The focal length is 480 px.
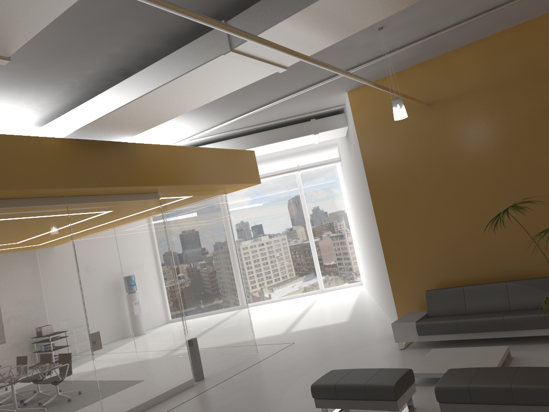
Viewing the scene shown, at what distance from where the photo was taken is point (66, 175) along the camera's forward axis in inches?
248

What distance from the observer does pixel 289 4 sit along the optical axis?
4.35 m

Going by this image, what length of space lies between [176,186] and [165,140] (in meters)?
2.02

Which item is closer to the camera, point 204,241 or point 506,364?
point 506,364

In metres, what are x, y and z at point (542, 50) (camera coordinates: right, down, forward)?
(3.95, -2.29, 7.01)

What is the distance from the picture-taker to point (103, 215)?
720 cm

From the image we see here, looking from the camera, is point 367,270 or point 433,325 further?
point 367,270

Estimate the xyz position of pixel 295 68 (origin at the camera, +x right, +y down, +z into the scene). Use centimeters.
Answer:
(31, -204, 708)

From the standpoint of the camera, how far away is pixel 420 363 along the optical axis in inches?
239

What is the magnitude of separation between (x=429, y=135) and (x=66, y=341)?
20.9 feet

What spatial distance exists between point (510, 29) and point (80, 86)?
628cm

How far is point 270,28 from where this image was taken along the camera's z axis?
4497 mm

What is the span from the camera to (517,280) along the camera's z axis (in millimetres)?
7057

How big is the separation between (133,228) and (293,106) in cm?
374

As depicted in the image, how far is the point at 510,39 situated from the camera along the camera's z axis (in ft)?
23.8

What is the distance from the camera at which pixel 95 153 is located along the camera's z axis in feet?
22.1

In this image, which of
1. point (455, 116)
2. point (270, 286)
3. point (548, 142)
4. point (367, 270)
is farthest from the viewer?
point (270, 286)

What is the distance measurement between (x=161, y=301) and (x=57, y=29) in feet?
14.8

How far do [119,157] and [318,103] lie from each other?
402 cm

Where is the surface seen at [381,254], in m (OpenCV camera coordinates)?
(2.01, 0.91, 8.94)

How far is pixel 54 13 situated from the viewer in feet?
12.1

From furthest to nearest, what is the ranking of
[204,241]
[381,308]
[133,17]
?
[381,308] → [204,241] → [133,17]

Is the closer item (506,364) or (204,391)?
(506,364)
